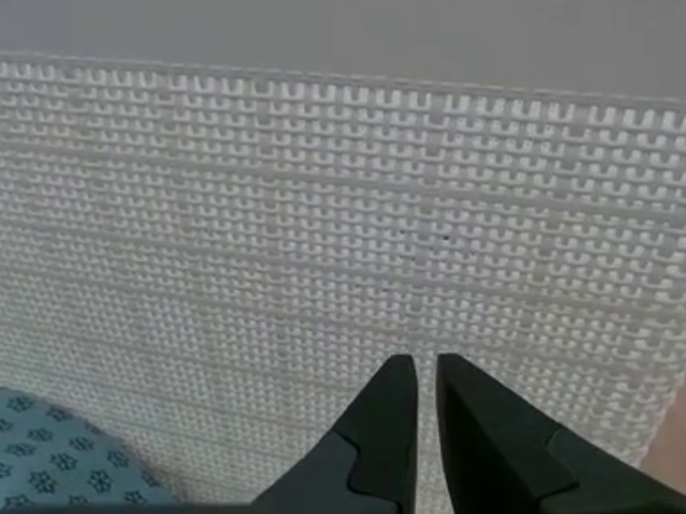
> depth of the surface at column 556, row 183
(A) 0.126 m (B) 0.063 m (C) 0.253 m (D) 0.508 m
(A) 0.126 m
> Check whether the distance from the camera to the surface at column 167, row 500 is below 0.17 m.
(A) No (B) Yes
(A) No
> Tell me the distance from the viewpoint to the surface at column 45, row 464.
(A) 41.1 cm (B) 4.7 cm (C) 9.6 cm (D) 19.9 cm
(D) 19.9 cm
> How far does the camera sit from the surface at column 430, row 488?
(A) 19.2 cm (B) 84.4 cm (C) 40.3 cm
(A) 19.2 cm
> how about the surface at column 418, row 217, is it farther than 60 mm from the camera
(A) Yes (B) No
(A) Yes
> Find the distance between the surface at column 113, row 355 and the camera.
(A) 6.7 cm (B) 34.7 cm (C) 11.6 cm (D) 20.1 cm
(D) 20.1 cm
